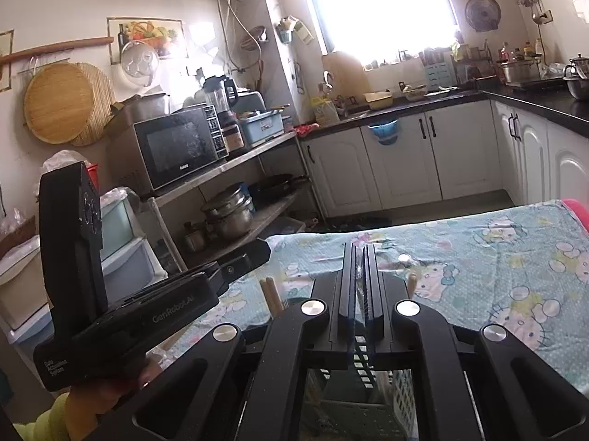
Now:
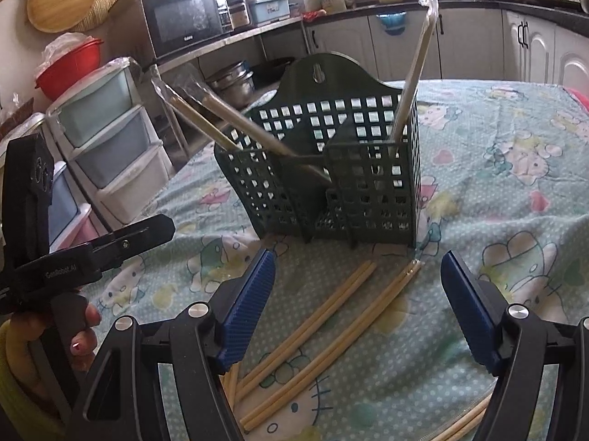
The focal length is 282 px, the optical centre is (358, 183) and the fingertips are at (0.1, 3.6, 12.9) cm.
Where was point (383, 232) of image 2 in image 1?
[380, 436]
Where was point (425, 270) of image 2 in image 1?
out of view
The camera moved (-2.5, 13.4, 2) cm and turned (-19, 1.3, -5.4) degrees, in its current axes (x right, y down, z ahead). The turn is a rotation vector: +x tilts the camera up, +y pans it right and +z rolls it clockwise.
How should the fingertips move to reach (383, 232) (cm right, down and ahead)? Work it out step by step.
In image 1: (380, 436)
Lens distortion: too large to triangulate
Depth: about 24.6 cm
Right of the camera = (x - centre x) * depth / focal length = (383 - 358) * 24.6 / 282 = 2.2 cm
Down from the camera = (y - centre y) * depth / focal length = (232 - 183) * 24.6 / 282 = 4.3 cm
From the fingertips = (right, down, depth) - fingertips = (2.2, 4.3, 24.6) - (0.1, 3.6, 12.9) = (2.1, 0.7, 11.7) cm
Would closing now pinch that exact spot? no
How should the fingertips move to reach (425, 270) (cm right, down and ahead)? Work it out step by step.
In image 1: out of view, so can't triangulate
Depth: about 22.1 cm
Right of the camera: about 5.6 cm
Down from the camera: about 7.2 cm
From the fingertips = (right, down, depth) - fingertips = (5.6, 7.2, 22.1) - (0.1, 3.6, 12.9) = (5.5, 3.6, 9.2) cm
Would closing now pinch that exact spot? no
